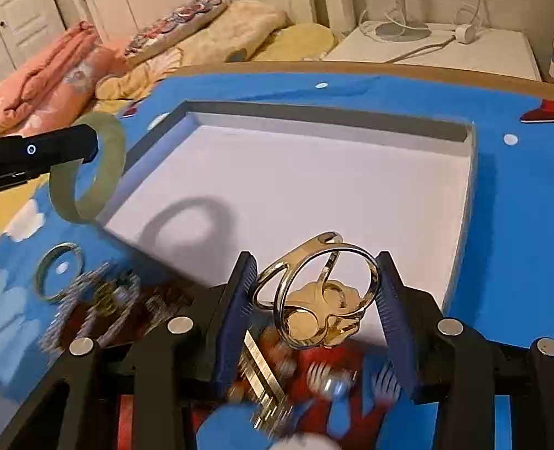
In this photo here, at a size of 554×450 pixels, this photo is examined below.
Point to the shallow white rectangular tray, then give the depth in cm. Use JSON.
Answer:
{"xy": [320, 179], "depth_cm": 25.3}

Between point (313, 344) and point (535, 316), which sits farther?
point (535, 316)

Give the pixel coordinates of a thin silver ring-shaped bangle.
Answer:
(58, 270)

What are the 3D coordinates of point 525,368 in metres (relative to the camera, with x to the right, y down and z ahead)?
(0.058, 0.038, 0.060)

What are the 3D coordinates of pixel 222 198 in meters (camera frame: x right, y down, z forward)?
(-0.044, -0.021, 0.268)

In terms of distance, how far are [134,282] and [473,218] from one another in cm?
23.8

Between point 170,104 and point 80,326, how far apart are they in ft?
1.013

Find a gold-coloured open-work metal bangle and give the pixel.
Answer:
[310, 299]

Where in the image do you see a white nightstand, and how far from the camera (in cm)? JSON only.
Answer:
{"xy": [447, 52], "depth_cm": 63.4}

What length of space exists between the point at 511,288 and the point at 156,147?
1.078ft

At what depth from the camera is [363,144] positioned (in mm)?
265

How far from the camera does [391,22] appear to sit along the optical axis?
79.2 cm

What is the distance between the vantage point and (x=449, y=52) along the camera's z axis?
24.89 inches

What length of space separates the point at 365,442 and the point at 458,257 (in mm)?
103

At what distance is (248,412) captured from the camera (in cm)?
16.0

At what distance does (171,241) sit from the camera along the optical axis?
0.253m

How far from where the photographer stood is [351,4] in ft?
2.795

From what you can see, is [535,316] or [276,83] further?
[276,83]

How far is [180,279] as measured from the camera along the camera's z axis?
0.214 metres

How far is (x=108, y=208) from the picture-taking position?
0.289 m

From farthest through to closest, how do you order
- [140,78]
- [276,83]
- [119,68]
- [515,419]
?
1. [119,68]
2. [140,78]
3. [276,83]
4. [515,419]
